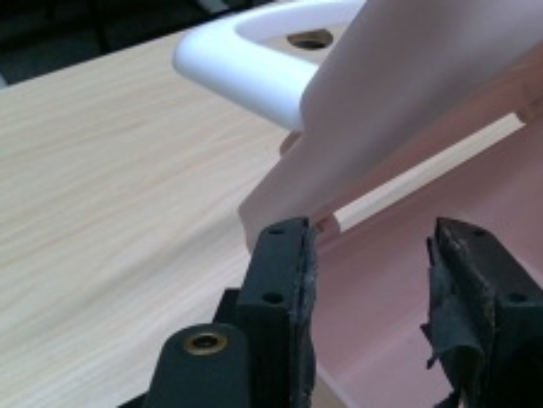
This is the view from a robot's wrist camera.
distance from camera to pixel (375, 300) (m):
0.273
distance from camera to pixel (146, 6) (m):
1.881
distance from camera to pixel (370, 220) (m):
0.218
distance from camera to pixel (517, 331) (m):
0.071
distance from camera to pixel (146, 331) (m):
0.319
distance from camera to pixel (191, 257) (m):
0.359
